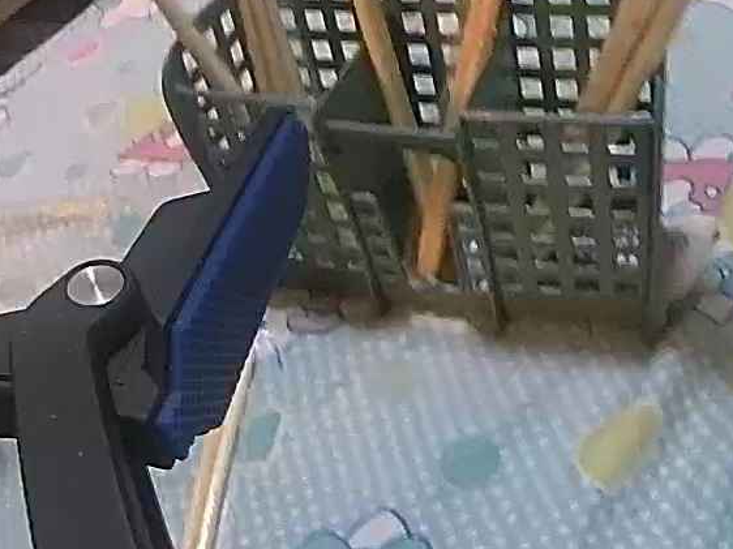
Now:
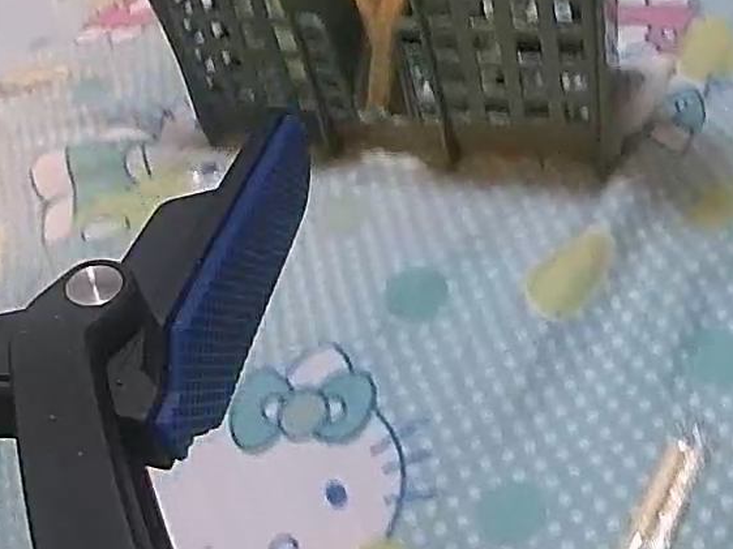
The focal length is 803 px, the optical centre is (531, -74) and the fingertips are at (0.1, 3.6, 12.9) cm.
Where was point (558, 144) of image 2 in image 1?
[607, 313]
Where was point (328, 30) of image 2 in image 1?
[379, 202]
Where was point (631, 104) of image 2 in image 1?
[676, 268]
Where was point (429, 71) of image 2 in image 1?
[483, 248]
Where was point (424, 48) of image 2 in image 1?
[478, 229]
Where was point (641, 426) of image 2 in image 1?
out of view
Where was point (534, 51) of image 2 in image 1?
[588, 235]
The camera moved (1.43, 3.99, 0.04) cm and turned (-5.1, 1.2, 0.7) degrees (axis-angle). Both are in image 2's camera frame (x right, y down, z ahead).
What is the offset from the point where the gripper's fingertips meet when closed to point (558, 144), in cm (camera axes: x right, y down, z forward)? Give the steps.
Same point in image 1: (607, 313)
Lens distortion: too large to triangulate
Depth by eye: about 28.8 cm
Right of the camera: about 1.0 cm
Down from the camera: about 8.0 cm
Offset = (right, down, depth) - fingertips = (1.0, 8.0, 28.8) - (0.1, 3.6, 12.9) = (0.9, 4.4, 15.9) cm
Is that point where the fingertips would close? no
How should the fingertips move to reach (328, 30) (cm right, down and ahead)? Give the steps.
Same point in image 1: (379, 202)
Lens distortion: too large to triangulate
Depth by eye: about 28.2 cm
Right of the camera: about -7.3 cm
Down from the camera: about 3.7 cm
Offset = (right, down, depth) - fingertips = (-7.3, 3.7, 28.2) - (0.1, 3.6, 12.9) = (-7.4, 0.1, 15.3) cm
Is that point where the fingertips would close? no
